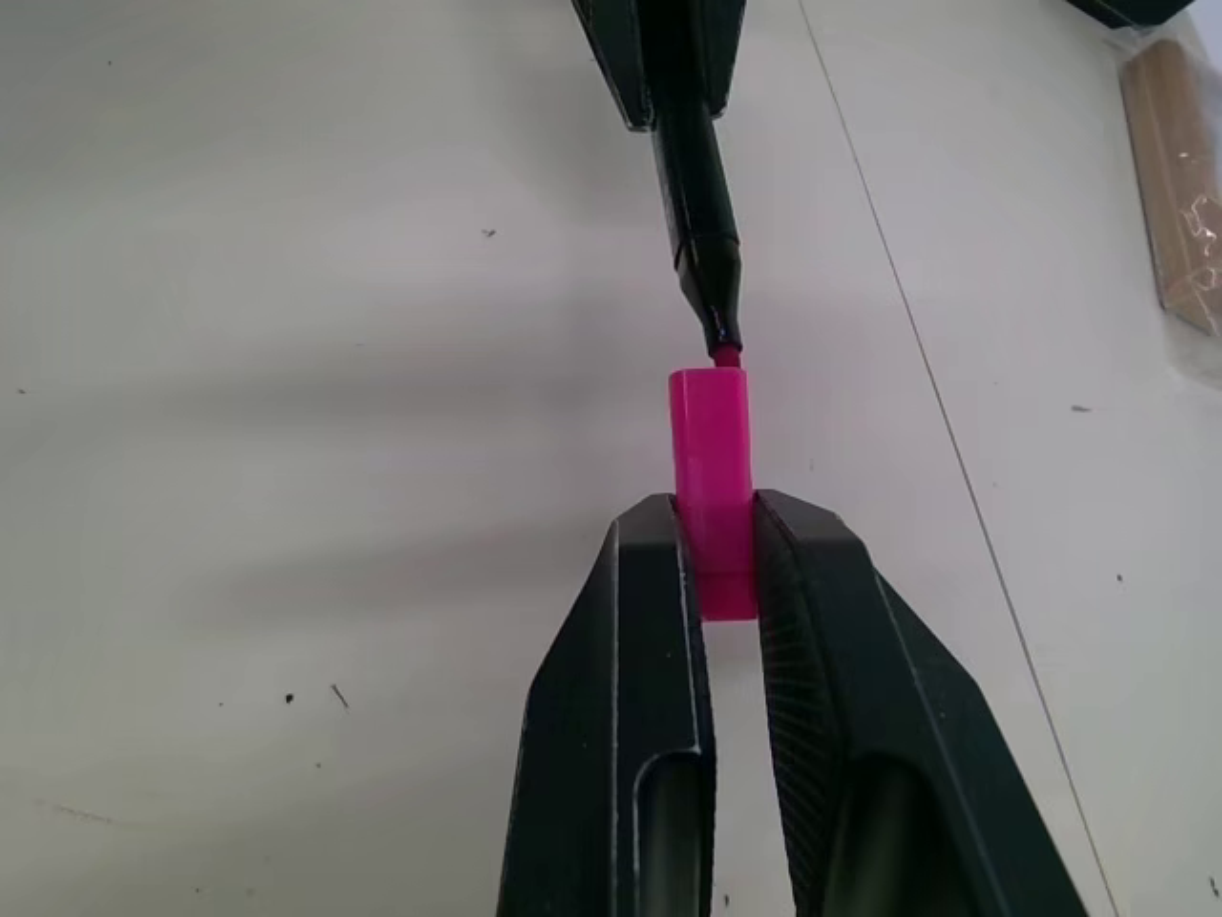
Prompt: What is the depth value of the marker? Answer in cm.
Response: 13.6 cm

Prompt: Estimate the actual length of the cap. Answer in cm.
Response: 3.3 cm

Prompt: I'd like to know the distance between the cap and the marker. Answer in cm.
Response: 6.2 cm

